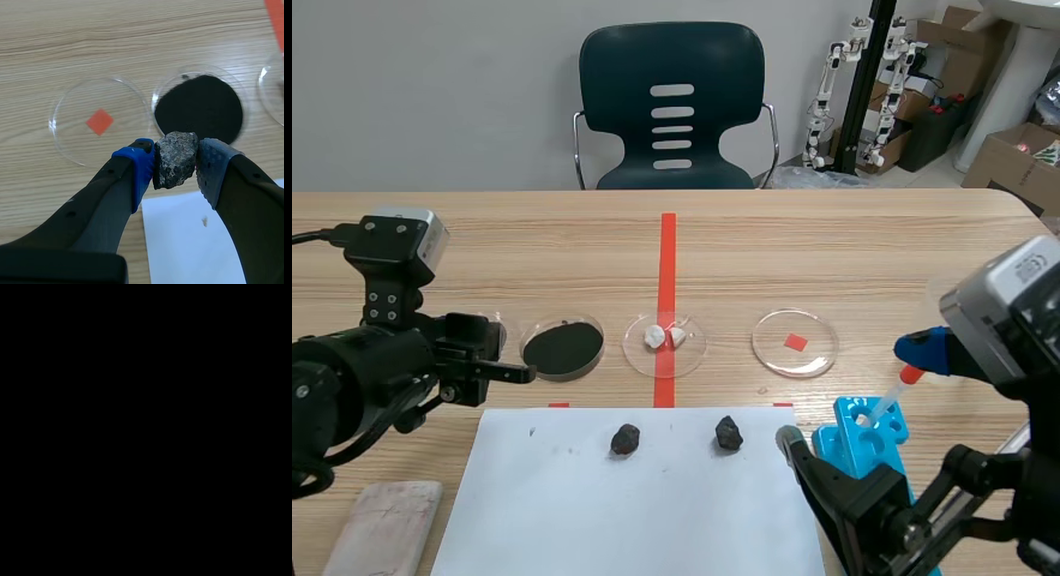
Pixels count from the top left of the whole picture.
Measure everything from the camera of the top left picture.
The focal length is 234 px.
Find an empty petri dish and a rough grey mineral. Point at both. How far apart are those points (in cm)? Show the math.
Empty petri dish: at (101, 121), depth ≈ 21.5 cm
Rough grey mineral: at (177, 152), depth ≈ 13.1 cm
Offset across the image ≈ 6.6 cm
Depth offset = 21.5 - 13.1 = 8.4 cm
Total distance = sqrt(offset across the image^2 + depth offset^2) = sqrt(6.6^2 + 8.4^2) = 10.7 cm
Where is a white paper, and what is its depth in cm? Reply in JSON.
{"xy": [195, 237], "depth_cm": 18.8}
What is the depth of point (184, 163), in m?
0.129
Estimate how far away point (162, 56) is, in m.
0.236
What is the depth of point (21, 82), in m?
0.228
